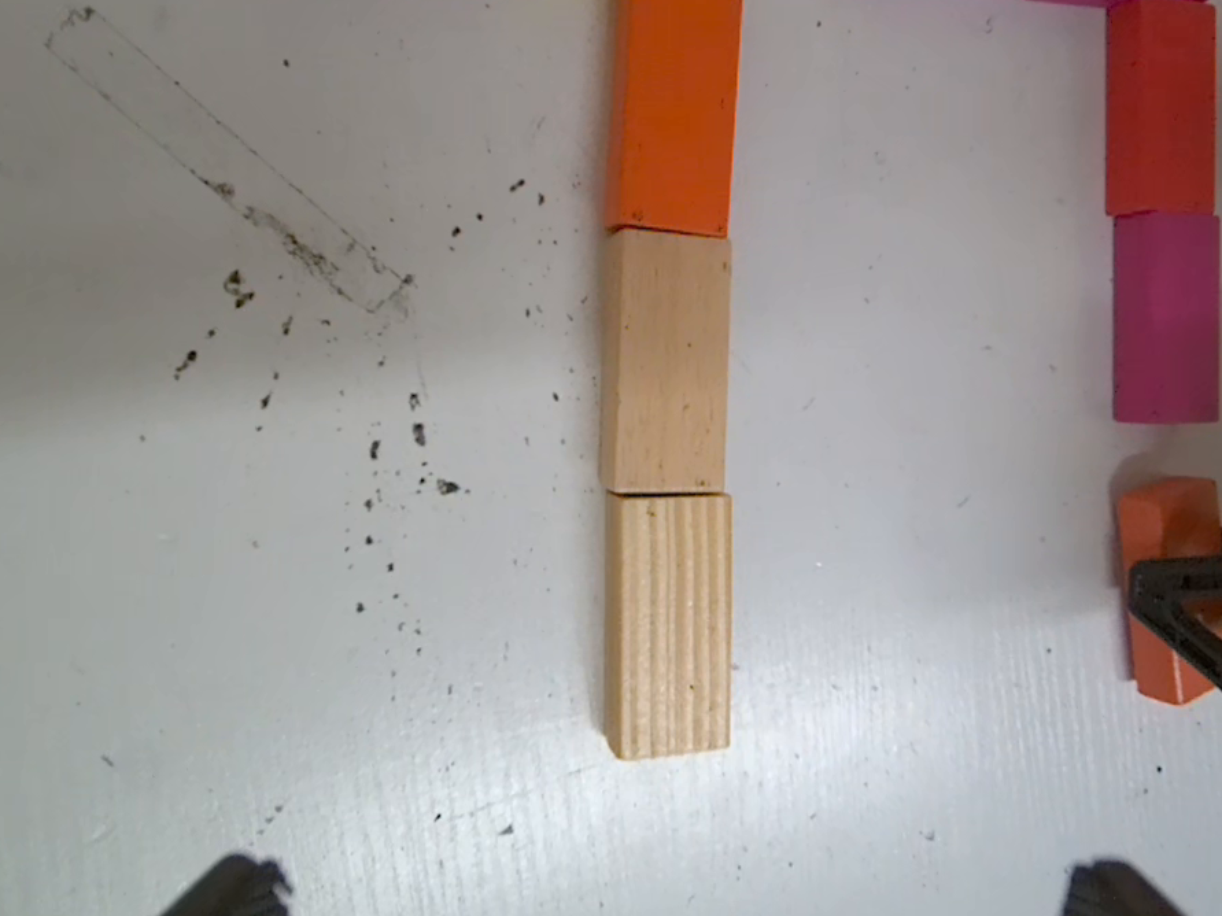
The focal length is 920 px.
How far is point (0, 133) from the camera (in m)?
0.188
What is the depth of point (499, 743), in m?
0.224
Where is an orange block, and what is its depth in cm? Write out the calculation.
Position in the image: (679, 2)
Edge pixels: (616, 93), (734, 100)
Apparent size = sqrt((734 - 616)^2 + (100 - 93)^2) = 118 px
Physical size: about 2.9 cm
Depth = focal length * physical size / apparent size = 920 * 2.9 / 118 = 22.6 cm
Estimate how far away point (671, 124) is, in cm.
22.1
